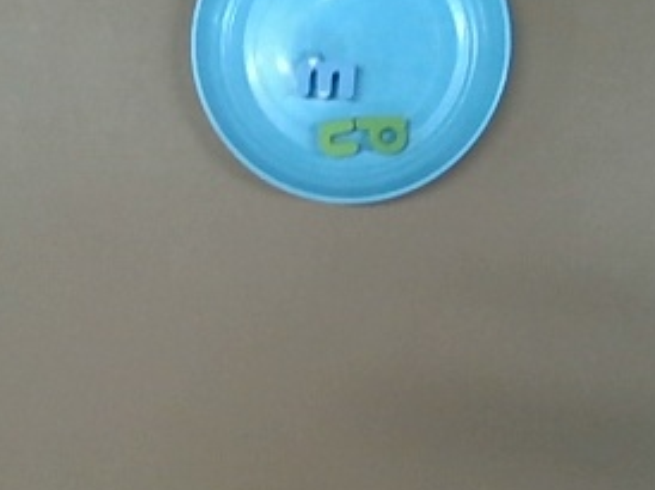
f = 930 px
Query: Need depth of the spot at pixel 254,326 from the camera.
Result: 62.4 centimetres
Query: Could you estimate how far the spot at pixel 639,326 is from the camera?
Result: 62.8 centimetres
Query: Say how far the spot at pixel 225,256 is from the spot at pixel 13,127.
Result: 16.7 centimetres
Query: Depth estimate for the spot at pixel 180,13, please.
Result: 60.4 centimetres
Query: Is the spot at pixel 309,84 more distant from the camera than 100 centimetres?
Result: no
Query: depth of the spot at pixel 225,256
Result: 61.9 centimetres
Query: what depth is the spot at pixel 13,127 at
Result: 60.8 centimetres
